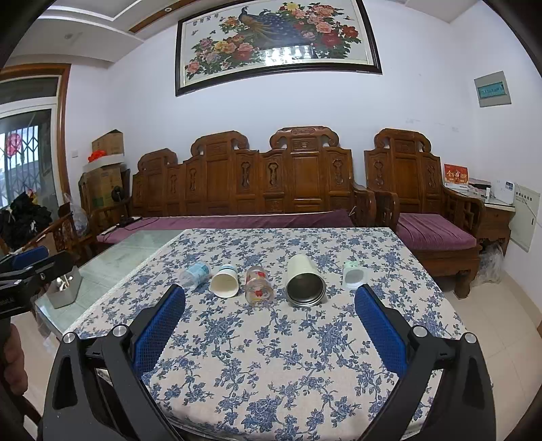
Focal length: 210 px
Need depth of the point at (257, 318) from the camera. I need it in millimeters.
429 mm.
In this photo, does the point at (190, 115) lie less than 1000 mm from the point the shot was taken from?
No.
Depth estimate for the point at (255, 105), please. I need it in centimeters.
146.9 cm.
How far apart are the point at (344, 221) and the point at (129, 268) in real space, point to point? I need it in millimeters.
1193 mm.
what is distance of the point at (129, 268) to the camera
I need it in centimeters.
66.2 cm.
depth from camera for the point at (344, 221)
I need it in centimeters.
126.6 cm.
